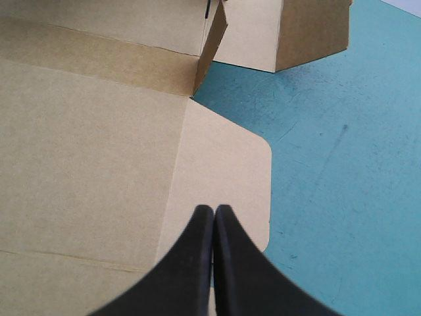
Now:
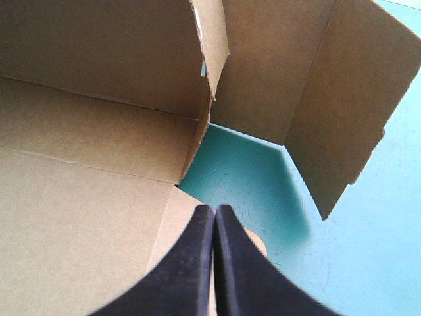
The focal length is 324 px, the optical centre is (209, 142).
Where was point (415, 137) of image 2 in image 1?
out of view
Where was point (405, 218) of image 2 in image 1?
out of view
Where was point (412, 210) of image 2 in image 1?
out of view
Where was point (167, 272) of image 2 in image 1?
on the gripper
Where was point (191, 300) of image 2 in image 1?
on the gripper
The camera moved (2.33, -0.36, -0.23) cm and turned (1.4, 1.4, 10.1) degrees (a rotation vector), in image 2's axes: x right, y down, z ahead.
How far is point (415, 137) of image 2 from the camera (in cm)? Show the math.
Same point in image 1: out of view, so can't triangulate
Depth ~ 40.1 cm
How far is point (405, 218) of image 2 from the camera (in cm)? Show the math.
Same point in image 1: out of view, so can't triangulate
Depth ~ 32.9 cm
